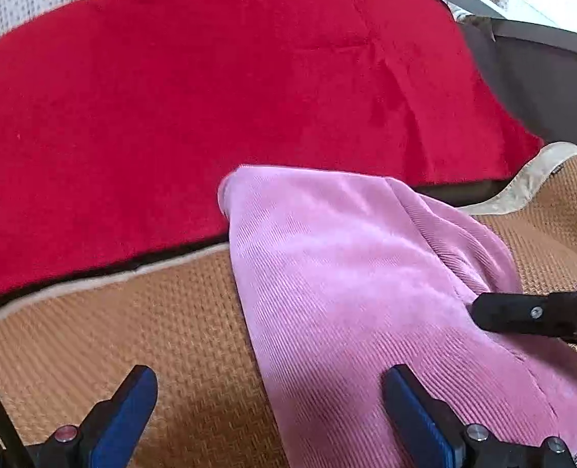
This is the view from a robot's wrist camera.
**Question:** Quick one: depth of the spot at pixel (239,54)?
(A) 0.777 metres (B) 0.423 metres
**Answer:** B

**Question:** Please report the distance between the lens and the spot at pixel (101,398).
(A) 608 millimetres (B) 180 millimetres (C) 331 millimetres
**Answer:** B

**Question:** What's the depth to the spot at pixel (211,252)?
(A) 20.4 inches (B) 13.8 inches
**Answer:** B

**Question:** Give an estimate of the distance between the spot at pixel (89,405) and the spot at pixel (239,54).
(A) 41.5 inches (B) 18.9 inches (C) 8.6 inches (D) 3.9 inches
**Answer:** B

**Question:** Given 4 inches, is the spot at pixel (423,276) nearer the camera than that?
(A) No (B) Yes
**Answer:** A

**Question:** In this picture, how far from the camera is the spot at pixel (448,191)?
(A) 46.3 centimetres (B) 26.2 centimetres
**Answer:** A

